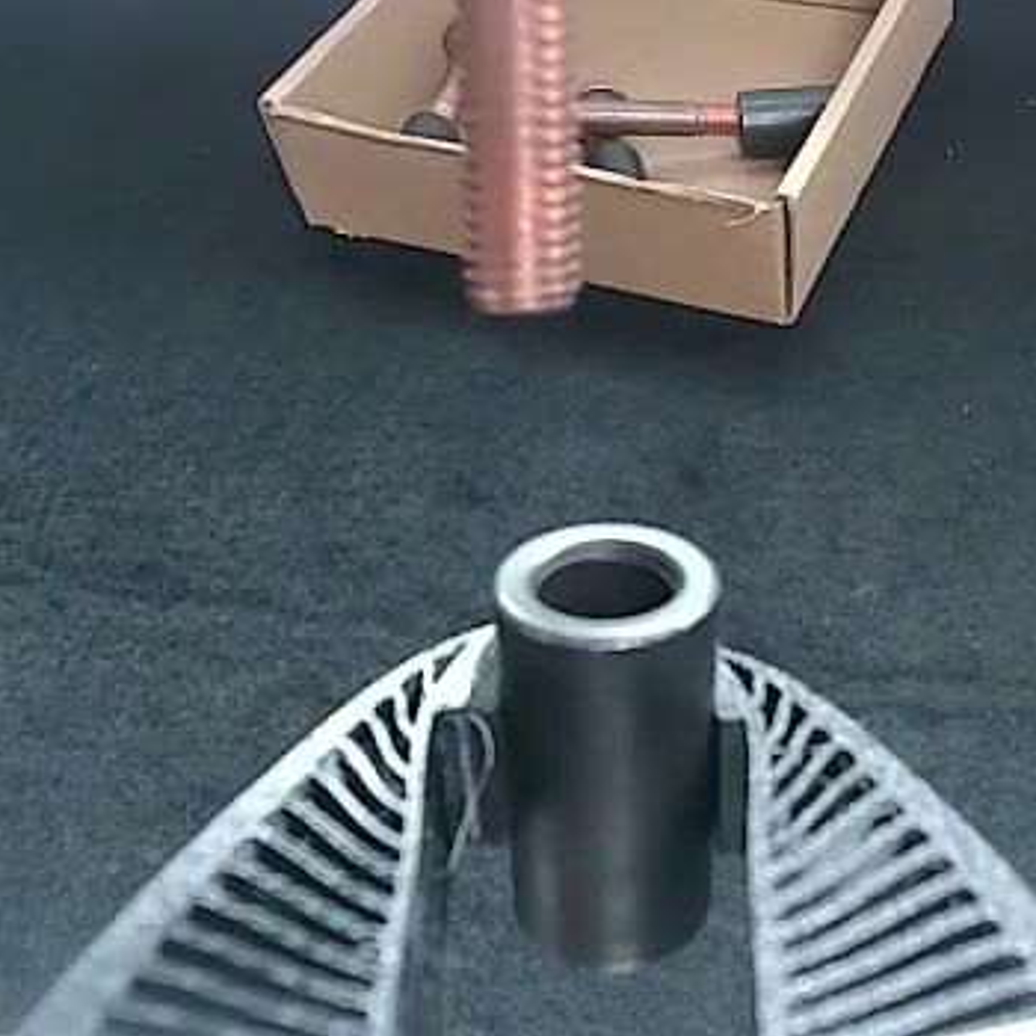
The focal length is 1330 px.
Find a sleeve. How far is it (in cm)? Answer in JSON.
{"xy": [605, 771], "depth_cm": 11.6}
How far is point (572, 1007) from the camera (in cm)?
23.6
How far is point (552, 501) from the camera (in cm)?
31.4
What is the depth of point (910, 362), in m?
0.33
